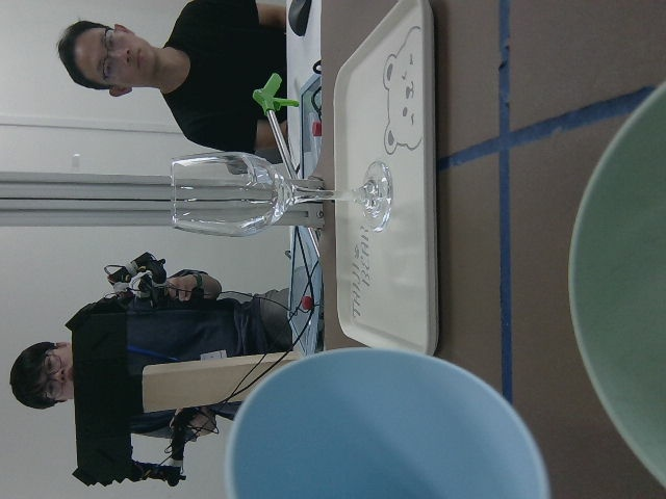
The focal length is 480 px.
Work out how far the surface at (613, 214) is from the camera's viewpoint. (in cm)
17.0 centimeters from the camera.

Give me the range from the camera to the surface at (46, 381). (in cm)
That's 148.0 centimeters.

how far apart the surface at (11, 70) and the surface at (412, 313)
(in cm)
Just about 255.0 centimeters.

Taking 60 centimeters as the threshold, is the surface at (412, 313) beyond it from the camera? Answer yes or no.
no

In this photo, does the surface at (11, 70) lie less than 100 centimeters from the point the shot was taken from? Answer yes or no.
no

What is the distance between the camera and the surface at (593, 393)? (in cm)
The camera is 23.9 centimeters from the surface at (593, 393).

